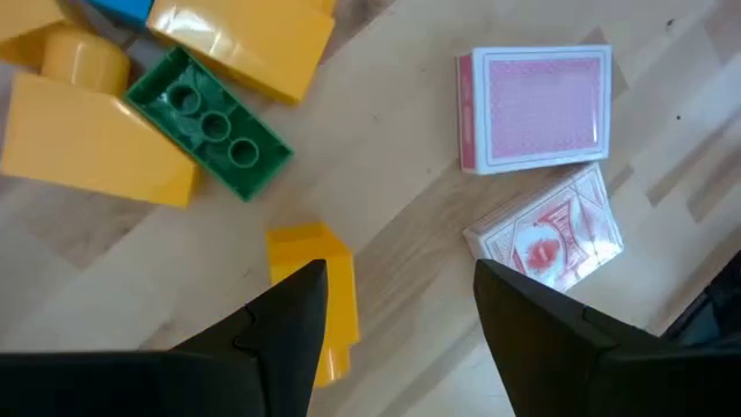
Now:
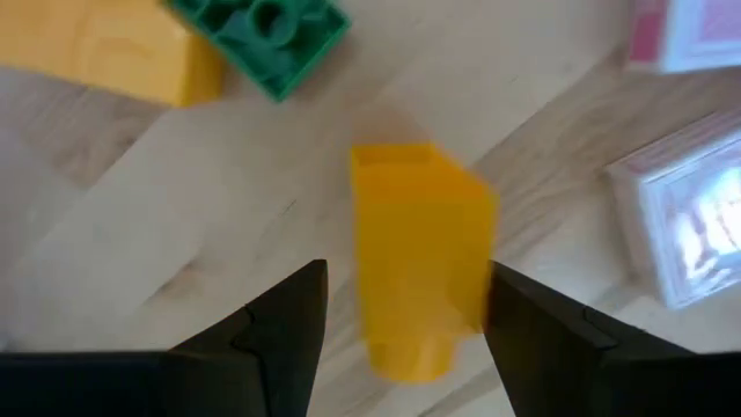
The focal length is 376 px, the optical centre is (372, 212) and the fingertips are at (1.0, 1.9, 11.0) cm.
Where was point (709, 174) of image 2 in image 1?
[518, 232]
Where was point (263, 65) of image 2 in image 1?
[235, 179]
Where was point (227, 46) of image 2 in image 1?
[212, 169]
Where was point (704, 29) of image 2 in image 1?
[496, 152]
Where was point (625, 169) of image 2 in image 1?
[473, 232]
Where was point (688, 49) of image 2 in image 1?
[490, 162]
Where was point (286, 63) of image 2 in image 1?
[250, 177]
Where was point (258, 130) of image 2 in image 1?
[225, 219]
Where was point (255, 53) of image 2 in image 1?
[230, 172]
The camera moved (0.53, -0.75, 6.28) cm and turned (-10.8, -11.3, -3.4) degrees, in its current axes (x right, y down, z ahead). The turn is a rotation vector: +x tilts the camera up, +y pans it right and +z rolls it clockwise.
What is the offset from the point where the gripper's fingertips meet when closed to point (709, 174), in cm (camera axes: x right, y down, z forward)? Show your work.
In image 1: (518, 232)
Lens distortion: small
Without the rotation = (518, 232) rotated by (10.8, 11.3, 3.4) degrees = (614, 171)
Shift in x = 614 − 709 = -95 px
Pixels from centre = 614 − 372 = 242 px
Depth = (focal length × move right − pixels from centre × move ahead) ÷ shift = (376 × 0.53 − 242 × 6.28) ÷ (-95) = (199.28 − 1519.76) ÷ (-95) = -1320.48 ÷ (-95) = 13.9 cm
Right of the camera = (x − centre x) × depth ÷ focal length = (709 − 372) × 13.9 ÷ 376 = 12.5 cm
Down from the camera = (y − centre y) × depth ÷ focal length = (174 − 212) × 13.9 ÷ 376 = -1.4 cm
Offset = (right, down, depth) − fingertips = (12.5, -1.4, 13.9) − (1.0, 1.9, 11.0) = (11.5, -3.3, 2.9) cm
Is that point where the fingertips would close? no
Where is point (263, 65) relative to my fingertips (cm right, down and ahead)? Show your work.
In image 1: (235, 179)
Lens distortion: small
Without the rotation = (235, 179) rotated by (10.8, 11.3, 3.4) degrees = (315, 103)
Shift in x = 315 − 263 = 52 px
Pixels from centre = 315 − 372 = -57 px
Depth = (focal length × move right − pixels from centre × move ahead) ÷ shift = (376 × 0.53 − (-57) × 6.28) ÷ 52 = (199.28 − (-357.96)) ÷ 52 = 557.24 ÷ 52 = 10.7 cm
Right of the camera = (x − centre x) × depth ÷ focal length = (263 − 372) × 10.7 ÷ 376 = -3.1 cm
Down from the camera = (y − centre y) × depth ÷ focal length = (65 − 212) × 10.7 ÷ 376 = -4.2 cm
Offset = (right, down, depth) − fingertips = (-3.1, -4.2, 10.7) − (1.0, 1.9, 11.0) = (-4.1, -6.1, -0.3) cm
Is that point where the fingertips would close? no
